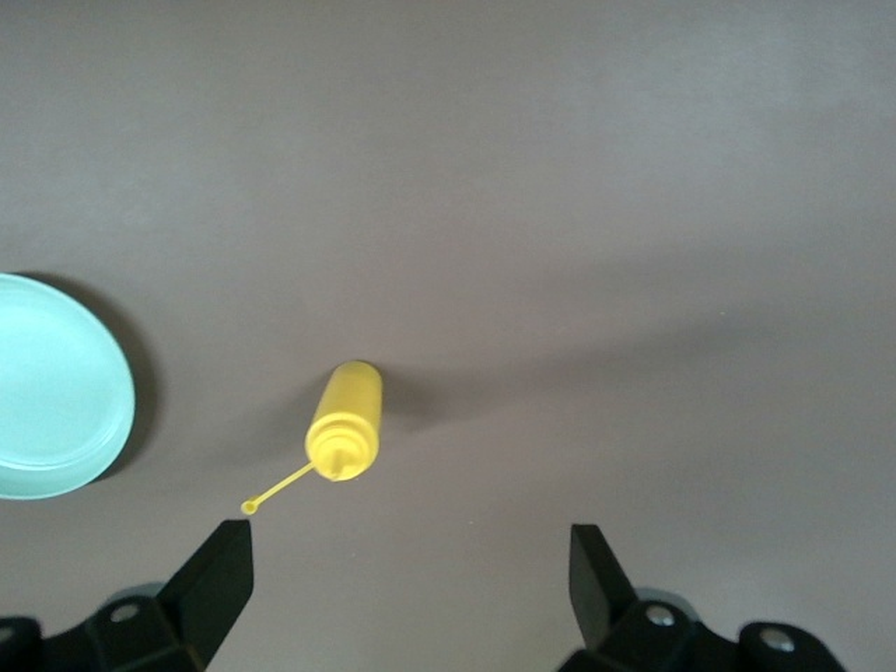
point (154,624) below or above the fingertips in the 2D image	below
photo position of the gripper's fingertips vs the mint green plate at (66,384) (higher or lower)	lower
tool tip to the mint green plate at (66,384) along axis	31.0 centimeters
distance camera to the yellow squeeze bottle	35.4 centimeters
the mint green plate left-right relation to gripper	left
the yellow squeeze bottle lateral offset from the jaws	left by 5.8 centimeters
